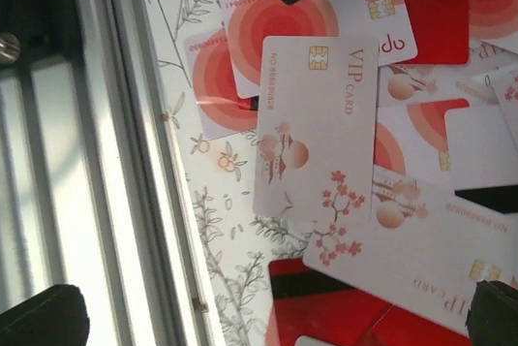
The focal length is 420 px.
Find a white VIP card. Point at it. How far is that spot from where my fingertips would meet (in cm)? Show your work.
Where the fingertips would meet: pixel (281, 306), depth ≈ 9.5 cm
White VIP card: pixel (318, 94), depth ≈ 19.4 cm
Forward = object depth − fingertip depth = 19.4 − 9.5 = 9.9 cm
Right of the fingertips ≈ 1.9 cm
Down from the fingertips ≈ -6.4 cm
Straight-line distance = √(forward² + right² + down²) = √(9.9² + 1.9² + (-6.4)²) = 11.9 cm
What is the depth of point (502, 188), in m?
0.18
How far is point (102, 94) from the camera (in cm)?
21.0
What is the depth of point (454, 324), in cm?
17.8
